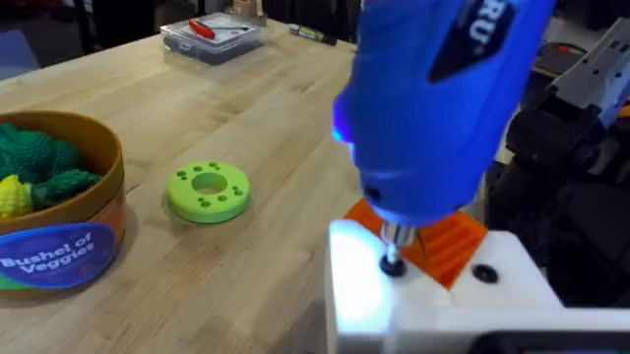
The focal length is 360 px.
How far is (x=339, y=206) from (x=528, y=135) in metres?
0.23

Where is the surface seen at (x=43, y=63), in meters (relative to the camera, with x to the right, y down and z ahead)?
(-1.742, -0.761, 2.324)

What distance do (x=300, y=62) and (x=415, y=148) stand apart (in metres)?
0.74

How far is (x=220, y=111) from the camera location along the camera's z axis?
55.9cm

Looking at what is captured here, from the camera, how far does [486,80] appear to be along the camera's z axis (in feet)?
0.27

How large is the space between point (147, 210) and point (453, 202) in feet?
1.13

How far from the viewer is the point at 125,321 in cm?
28.0

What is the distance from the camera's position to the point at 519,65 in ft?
0.28

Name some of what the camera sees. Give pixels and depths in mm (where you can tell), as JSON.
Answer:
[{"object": "white holder", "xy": [432, 294]}, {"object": "clear box", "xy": [213, 35]}, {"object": "green disc", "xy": [210, 189], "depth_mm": 408}]

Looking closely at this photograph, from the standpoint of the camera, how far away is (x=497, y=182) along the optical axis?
483 millimetres

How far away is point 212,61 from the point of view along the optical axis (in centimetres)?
69.4

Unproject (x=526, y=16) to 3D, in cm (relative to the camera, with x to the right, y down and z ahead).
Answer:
(4.8, -3.7, 8.0)

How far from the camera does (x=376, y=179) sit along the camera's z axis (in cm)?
10.4

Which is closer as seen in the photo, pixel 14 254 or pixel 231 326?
pixel 14 254

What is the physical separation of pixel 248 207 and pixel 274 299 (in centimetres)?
11.8

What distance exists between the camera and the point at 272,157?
48.7 cm

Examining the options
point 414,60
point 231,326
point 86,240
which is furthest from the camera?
point 231,326

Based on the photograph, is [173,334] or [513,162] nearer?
[173,334]
